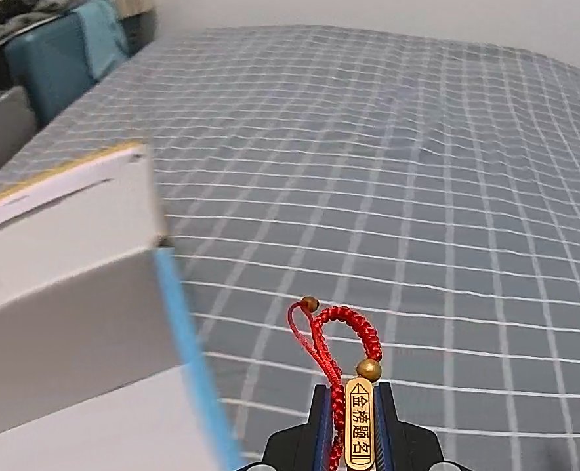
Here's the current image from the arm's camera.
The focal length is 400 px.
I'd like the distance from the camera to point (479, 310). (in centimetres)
33 centimetres

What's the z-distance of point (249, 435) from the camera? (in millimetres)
257 millimetres

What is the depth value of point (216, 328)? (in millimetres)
332 millimetres

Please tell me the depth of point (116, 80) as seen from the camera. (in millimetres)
944 millimetres

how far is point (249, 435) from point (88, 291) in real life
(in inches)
6 inches

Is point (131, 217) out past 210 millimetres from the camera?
yep

